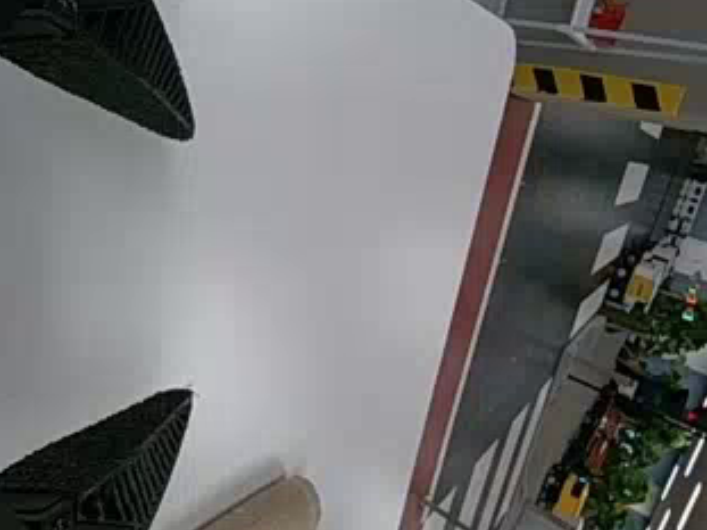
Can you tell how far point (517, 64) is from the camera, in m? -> 1.96 m
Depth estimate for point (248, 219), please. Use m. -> 0.29 m
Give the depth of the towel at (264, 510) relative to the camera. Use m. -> 0.37 m
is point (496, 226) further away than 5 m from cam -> nope
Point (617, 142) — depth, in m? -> 4.85 m
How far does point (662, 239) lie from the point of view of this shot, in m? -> 10.14 m
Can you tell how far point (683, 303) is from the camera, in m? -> 8.16 m
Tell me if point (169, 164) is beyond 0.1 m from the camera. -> yep
